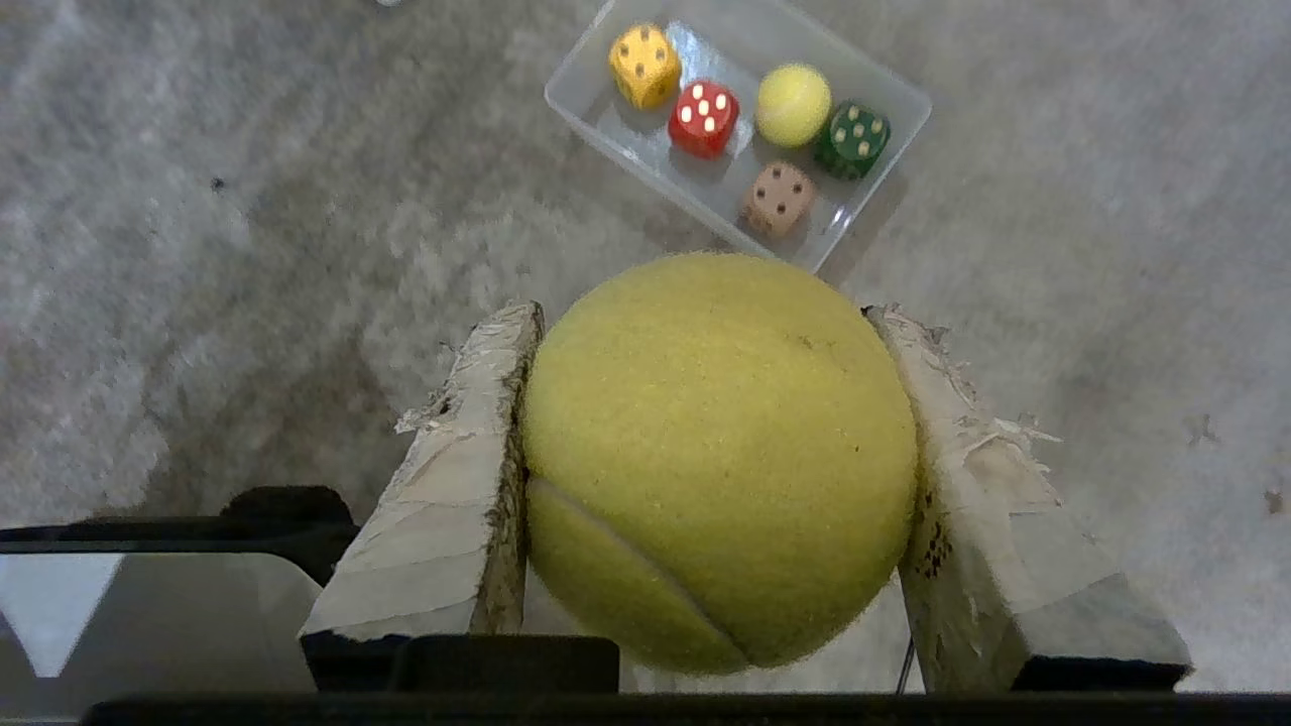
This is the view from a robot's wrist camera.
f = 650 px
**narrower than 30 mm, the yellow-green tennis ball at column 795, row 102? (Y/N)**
N

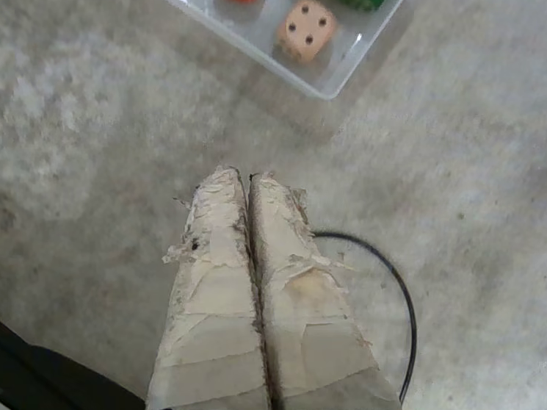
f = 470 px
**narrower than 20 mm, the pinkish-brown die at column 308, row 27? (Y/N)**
N

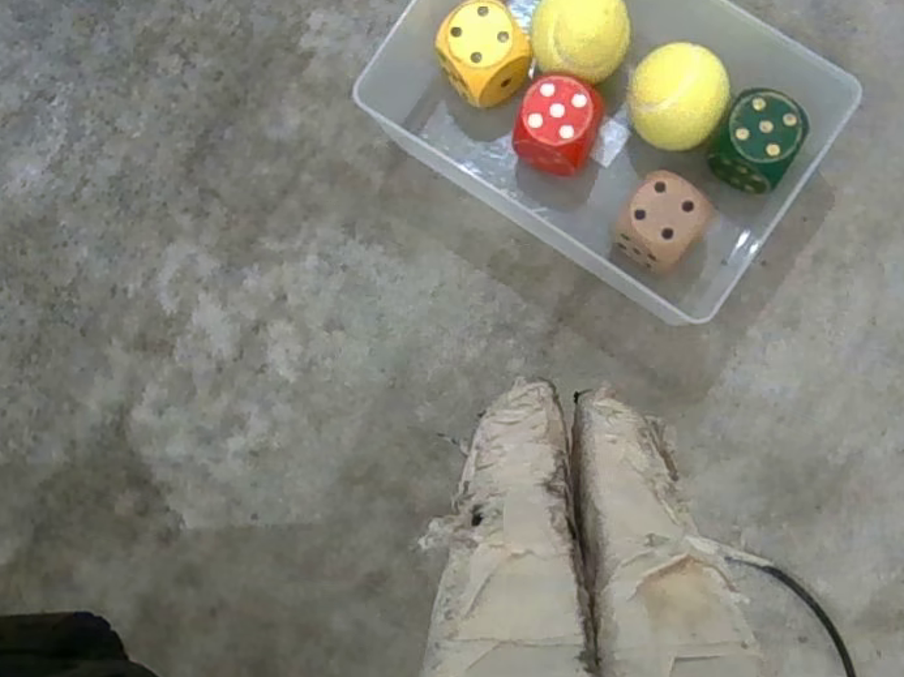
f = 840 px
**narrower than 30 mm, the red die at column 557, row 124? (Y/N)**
N

